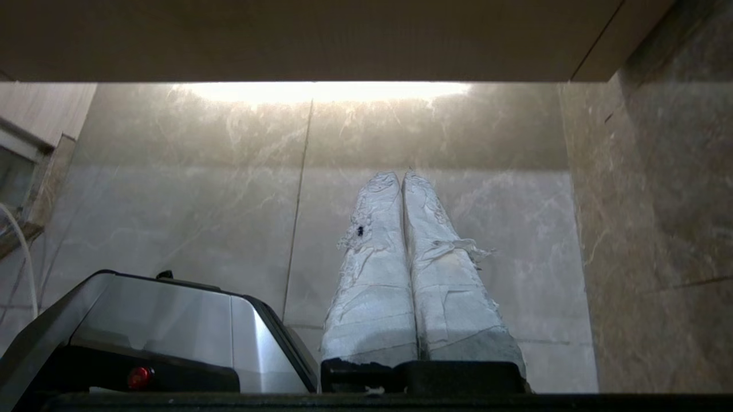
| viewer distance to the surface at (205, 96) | 86.1 centimeters |
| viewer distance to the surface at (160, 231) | 75.7 centimeters |
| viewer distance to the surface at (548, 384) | 60.8 centimeters |
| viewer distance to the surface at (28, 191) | 76.8 centimeters |
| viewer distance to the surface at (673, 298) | 45.4 centimeters |
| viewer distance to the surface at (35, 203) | 76.3 centimeters |
